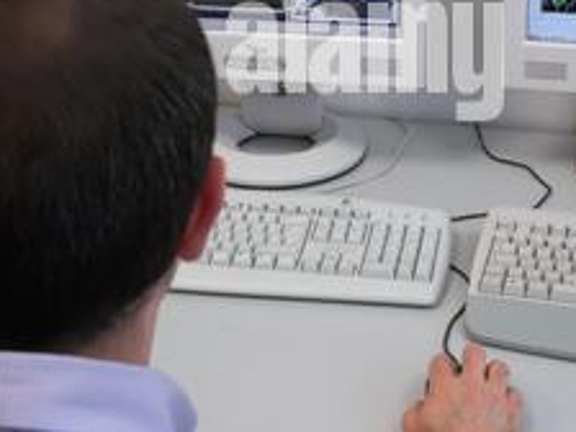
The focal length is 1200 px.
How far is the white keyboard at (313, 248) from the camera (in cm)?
123.2
